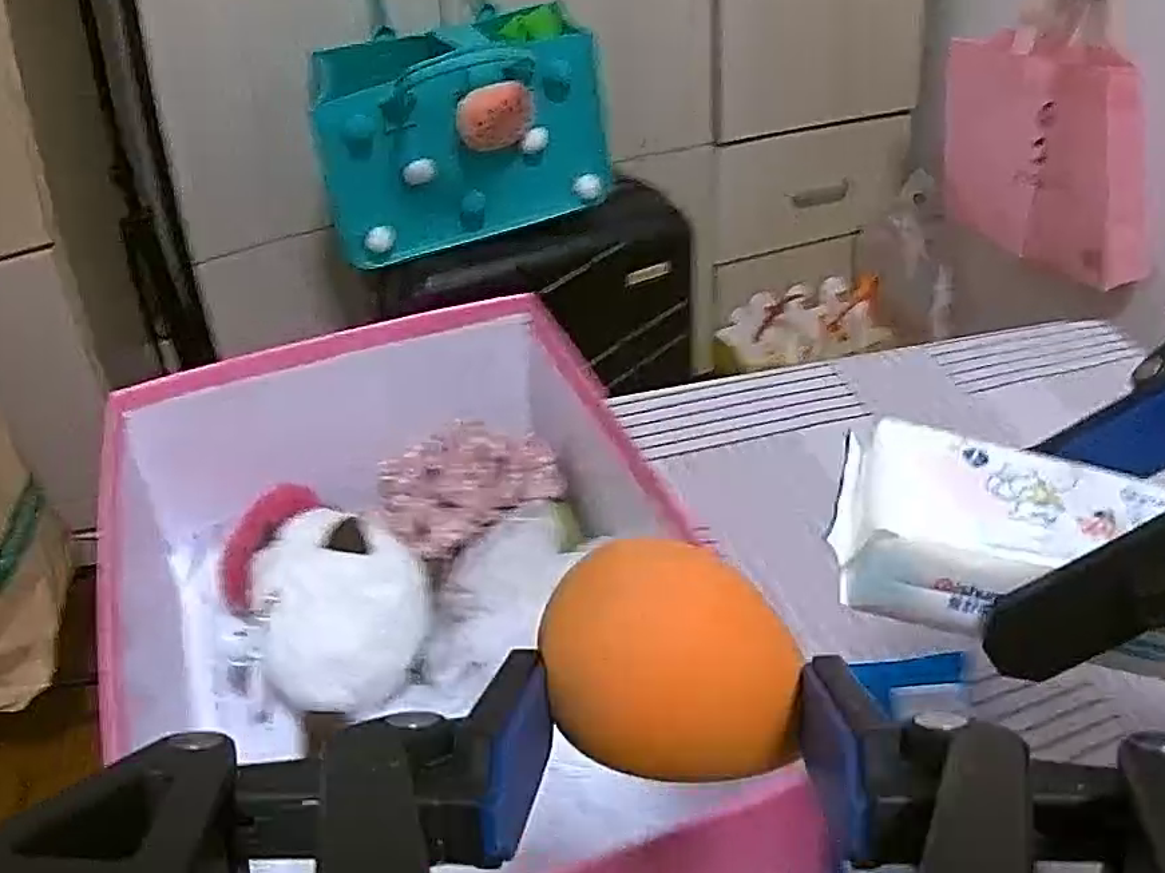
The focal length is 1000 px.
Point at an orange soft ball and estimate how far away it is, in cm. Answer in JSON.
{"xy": [670, 657], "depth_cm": 14.3}
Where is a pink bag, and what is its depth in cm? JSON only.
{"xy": [1045, 155], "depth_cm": 107.1}
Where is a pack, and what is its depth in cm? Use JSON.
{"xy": [991, 543], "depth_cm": 16.9}
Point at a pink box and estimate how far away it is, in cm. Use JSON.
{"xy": [336, 376], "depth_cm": 43.1}
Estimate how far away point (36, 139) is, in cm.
96.4
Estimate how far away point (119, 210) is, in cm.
119.2
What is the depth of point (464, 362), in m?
0.454
